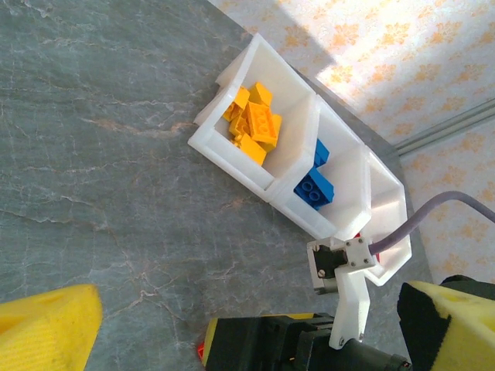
1. left or right to line up w/ the tray seen at (228, 158)?
left
2. How far forward until the jaws are level with the tray seen at (228, 158) (centimeters)?
24.3
